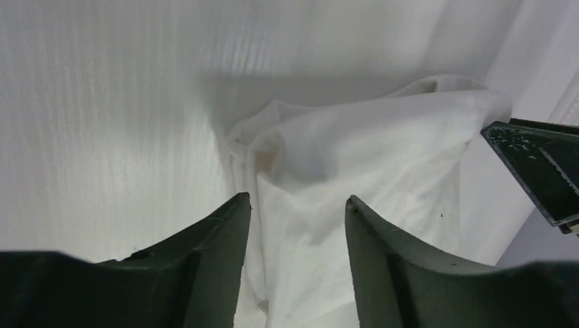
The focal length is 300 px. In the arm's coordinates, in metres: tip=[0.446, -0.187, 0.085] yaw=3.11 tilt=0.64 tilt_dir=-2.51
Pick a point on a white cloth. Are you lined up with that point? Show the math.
White cloth: at (312, 137)
Going straight down, the gripper lands at: (253, 160)
Offset right in the picture ~ 0.037 m
Offset up in the picture ~ 0.013 m
Picture right, in the arm's axes = (cos(yaw), sin(yaw)) = (cos(3.11), sin(3.11)) = (-1.000, 0.032)
Picture up, in the arm's axes = (-sin(yaw), cos(yaw)) = (-0.032, -1.000)
Move = offset right * picture right + offset up * picture up = 0.037 * (-1.000, 0.032) + 0.013 * (-0.032, -1.000) = (-0.037, -0.012) m
Target = tip + move = (0.446, -0.187) + (-0.037, -0.012) = (0.409, -0.199) m
Distance to move = sqrt((-0.037)**2 + (-0.012)**2) = 0.039 m
Lined up (within 0.02 m)? 0.039 >= 0.02, so no
